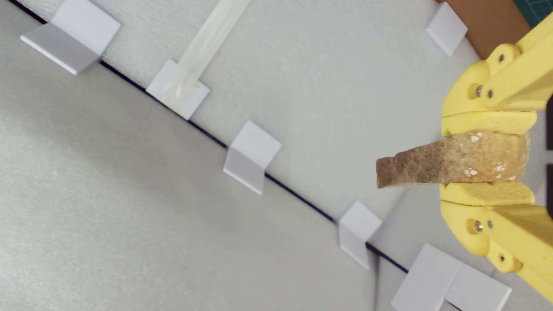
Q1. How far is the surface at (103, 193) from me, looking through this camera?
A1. 35.3 cm

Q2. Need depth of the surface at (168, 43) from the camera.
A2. 47.2 cm

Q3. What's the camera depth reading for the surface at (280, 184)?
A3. 56.0 cm

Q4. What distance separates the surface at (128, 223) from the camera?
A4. 35.3 cm

